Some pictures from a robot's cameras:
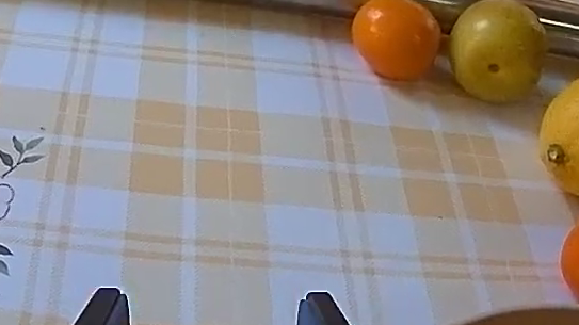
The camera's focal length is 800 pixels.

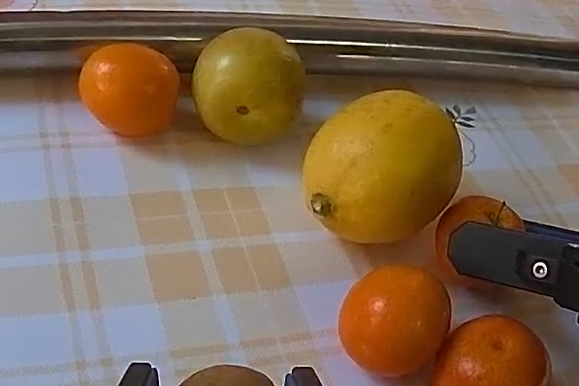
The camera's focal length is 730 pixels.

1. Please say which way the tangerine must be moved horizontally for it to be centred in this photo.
right
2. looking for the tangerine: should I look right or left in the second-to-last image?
right
